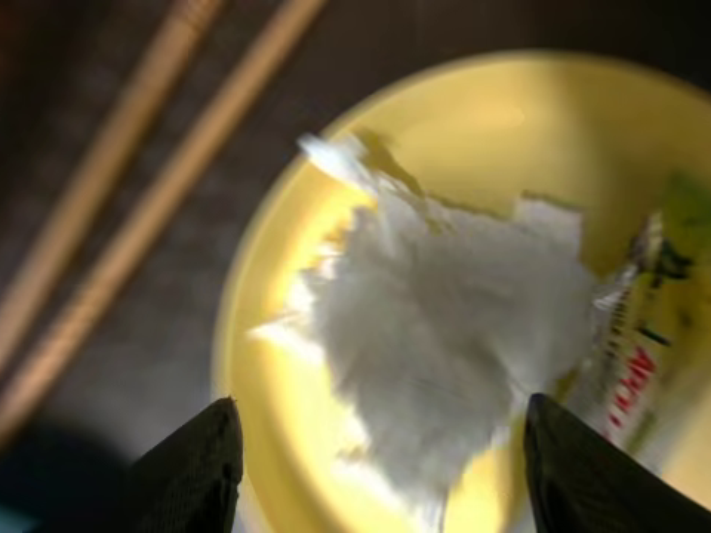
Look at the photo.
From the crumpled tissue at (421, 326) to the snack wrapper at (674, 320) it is 7.5 centimeters.
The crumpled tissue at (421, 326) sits 14.1 centimeters from the camera.
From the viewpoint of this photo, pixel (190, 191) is 16.8 centimeters away.
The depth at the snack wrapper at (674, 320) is 13.8 centimeters.
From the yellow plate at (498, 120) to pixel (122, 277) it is 13.7 centimeters.
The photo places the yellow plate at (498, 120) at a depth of 15.2 centimeters.
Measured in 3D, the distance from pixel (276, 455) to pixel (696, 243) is 14.2 centimeters.
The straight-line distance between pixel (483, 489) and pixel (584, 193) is 9.9 centimeters.
